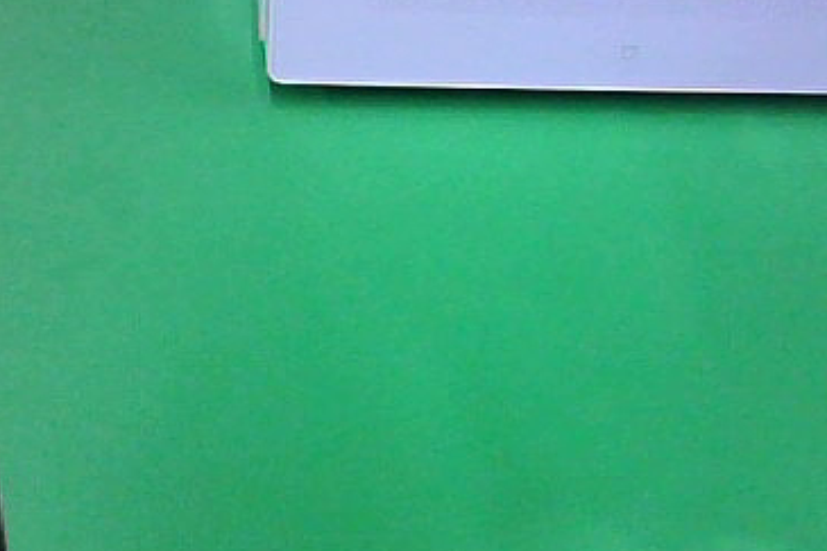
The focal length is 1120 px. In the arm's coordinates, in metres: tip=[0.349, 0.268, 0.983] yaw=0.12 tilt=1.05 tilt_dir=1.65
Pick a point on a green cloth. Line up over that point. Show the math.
Green cloth: at (372, 395)
Spot straight below the gripper: below the picture
Offset right in the picture ≈ 0.005 m
Offset up in the picture ≈ 0.158 m
Picture right, in the arm's axes = (cos(yaw), sin(yaw)) = (cos(0.12), sin(0.12)) = (0.993, 0.120)
Picture up, in the arm's axes = (-sin(yaw), cos(yaw)) = (-0.120, 0.993)
Move = offset right × picture right + offset up × picture up = 0.005 × (0.993, 0.120) + 0.158 × (-0.120, 0.993) = (-0.014, 0.157) m
Goal = tip + move = (0.349, 0.268) + (-0.014, 0.157) = (0.335, 0.425) m
Distance to move = √((-0.014)² + 0.157²) = 0.158 m
Already lined up (within 0.02 m)? 0.158 ≥ 0.02, so no
